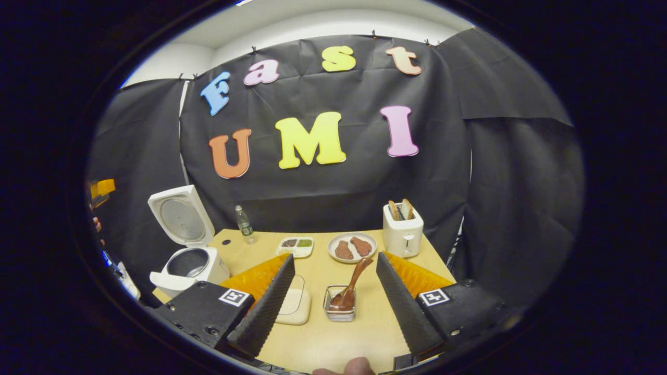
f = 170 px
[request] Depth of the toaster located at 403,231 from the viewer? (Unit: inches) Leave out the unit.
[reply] 19.9
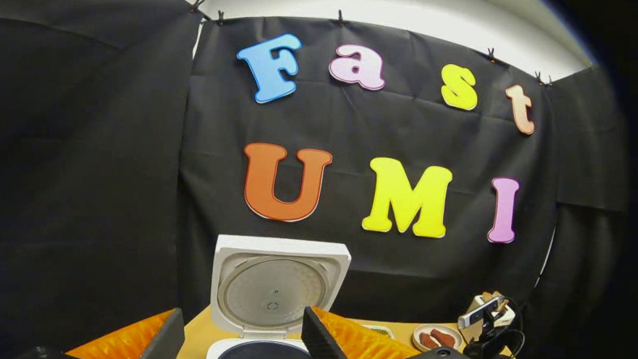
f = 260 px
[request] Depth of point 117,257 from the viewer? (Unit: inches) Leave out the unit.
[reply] 22.9
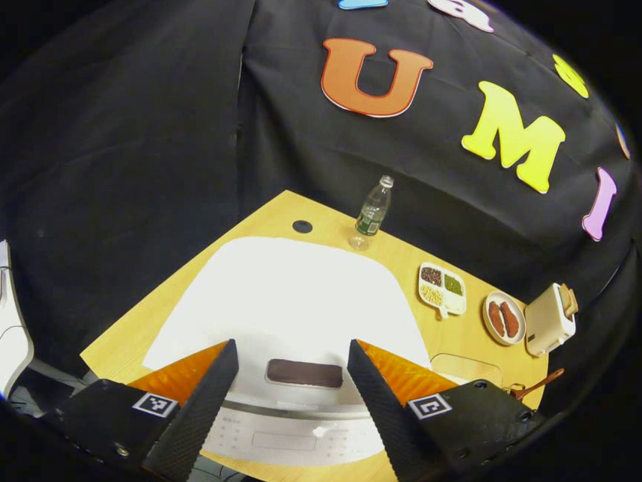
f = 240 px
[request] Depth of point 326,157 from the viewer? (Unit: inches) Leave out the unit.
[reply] 26.2
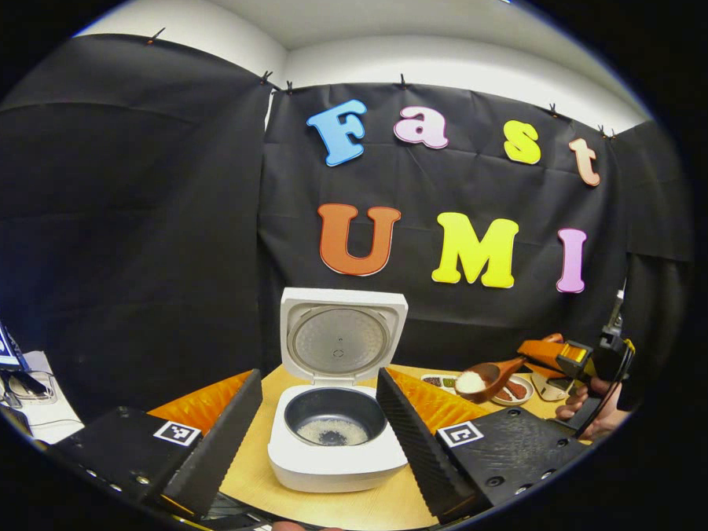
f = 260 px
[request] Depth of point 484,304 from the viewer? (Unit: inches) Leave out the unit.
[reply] 33.2
